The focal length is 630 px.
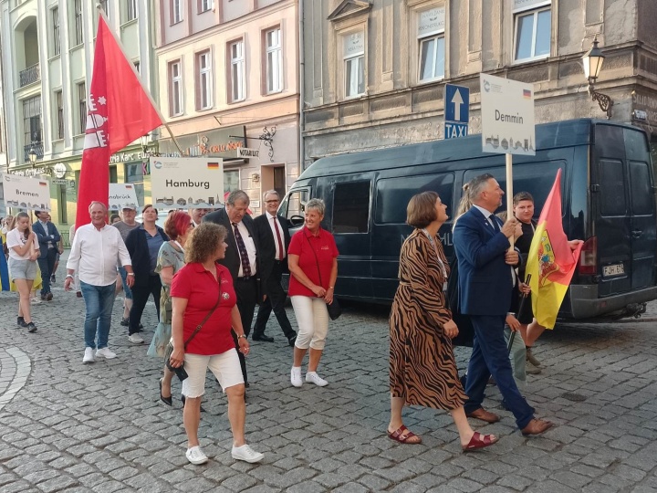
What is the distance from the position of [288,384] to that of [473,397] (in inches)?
70.5

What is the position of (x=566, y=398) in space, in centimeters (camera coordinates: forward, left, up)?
(504, -190, -122)

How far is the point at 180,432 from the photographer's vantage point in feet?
14.6

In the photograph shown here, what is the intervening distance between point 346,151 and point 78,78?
56.0ft

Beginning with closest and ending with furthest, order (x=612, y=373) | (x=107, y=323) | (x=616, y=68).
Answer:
(x=612, y=373)
(x=107, y=323)
(x=616, y=68)

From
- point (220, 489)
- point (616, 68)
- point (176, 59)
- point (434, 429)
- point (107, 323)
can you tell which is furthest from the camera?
point (176, 59)

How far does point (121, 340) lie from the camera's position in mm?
7785

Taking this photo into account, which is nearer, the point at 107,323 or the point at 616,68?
the point at 107,323

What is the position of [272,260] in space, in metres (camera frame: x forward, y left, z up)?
(6.13, 0.55, -0.14)

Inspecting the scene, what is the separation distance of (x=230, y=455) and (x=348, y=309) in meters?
5.99

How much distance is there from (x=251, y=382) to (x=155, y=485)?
216 centimetres

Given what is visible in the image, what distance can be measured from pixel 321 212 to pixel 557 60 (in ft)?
31.0

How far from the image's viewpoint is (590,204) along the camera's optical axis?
21.9 ft

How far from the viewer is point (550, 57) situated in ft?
42.7

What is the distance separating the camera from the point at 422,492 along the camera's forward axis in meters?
3.43

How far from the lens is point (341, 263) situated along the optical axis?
30.3 feet

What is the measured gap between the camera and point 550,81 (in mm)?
13101

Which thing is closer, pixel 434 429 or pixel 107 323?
pixel 434 429

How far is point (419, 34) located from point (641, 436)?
13.5m

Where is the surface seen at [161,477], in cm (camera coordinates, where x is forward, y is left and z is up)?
(370, 98, -136)

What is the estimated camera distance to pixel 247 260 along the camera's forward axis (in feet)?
18.5

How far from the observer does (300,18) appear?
18531 millimetres

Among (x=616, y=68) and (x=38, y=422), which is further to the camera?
(x=616, y=68)
